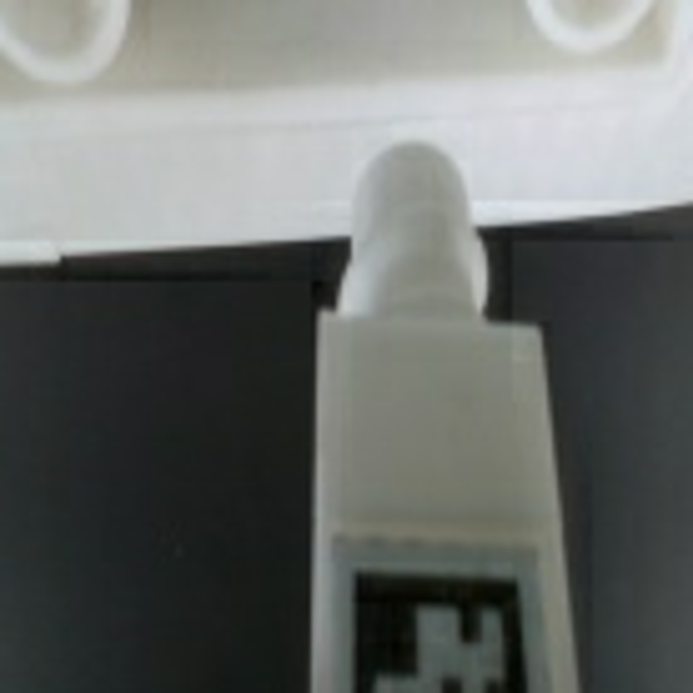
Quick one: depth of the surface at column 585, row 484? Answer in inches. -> 12 inches
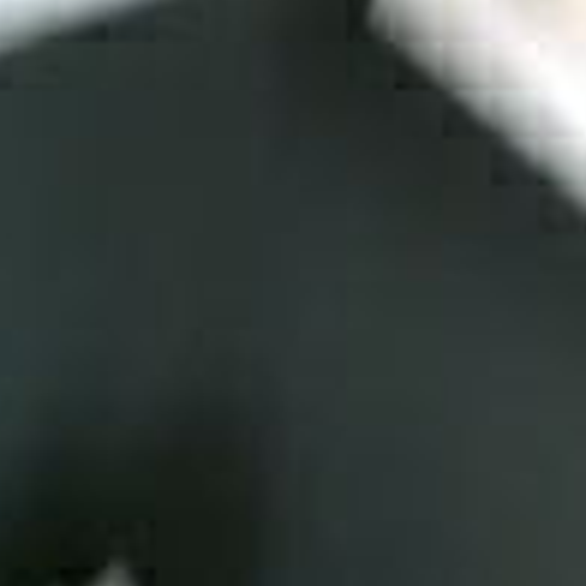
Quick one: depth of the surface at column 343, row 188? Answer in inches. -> 6 inches
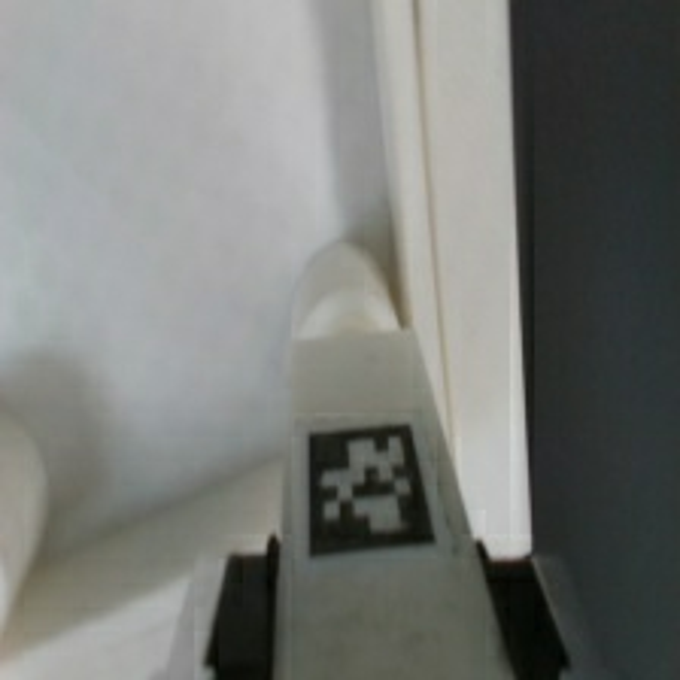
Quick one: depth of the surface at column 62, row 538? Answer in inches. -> 6 inches
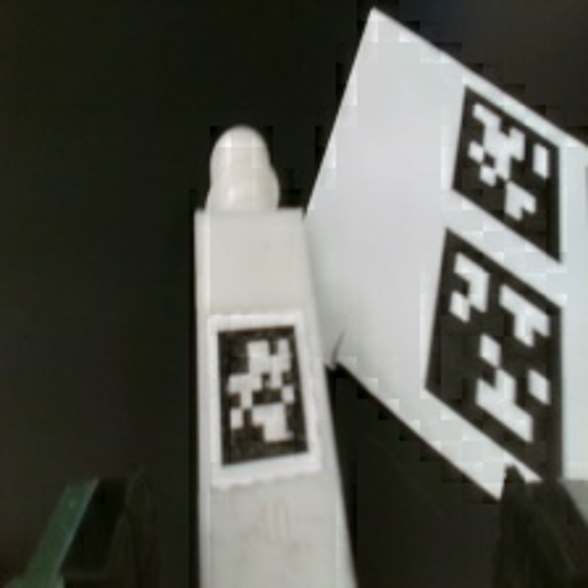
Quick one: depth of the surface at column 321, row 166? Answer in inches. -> 7 inches
